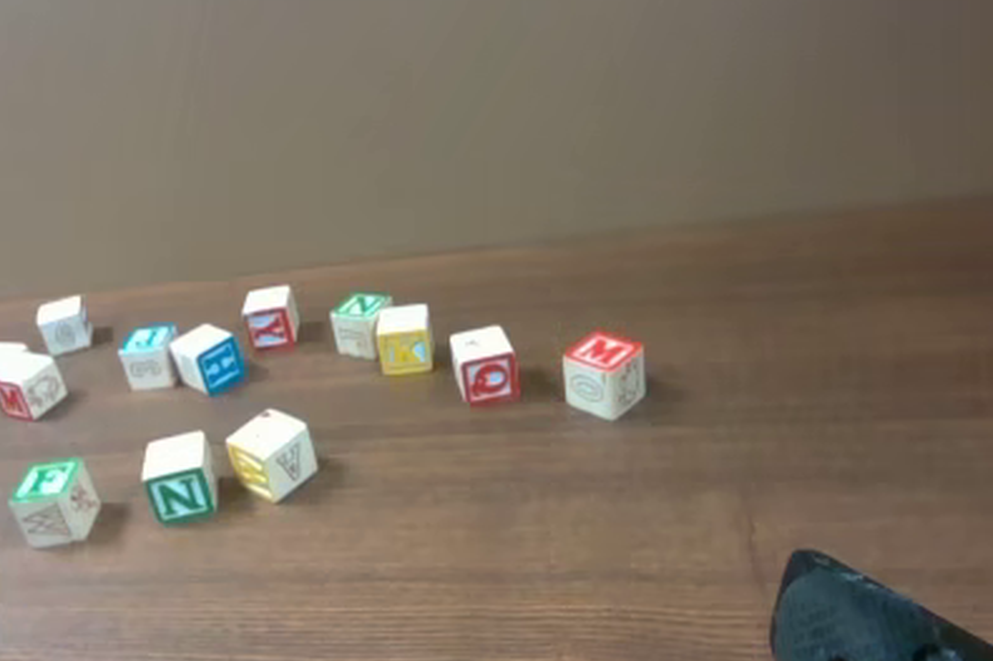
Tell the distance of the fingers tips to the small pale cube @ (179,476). 31.2 cm
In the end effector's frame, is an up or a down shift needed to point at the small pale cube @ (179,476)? down
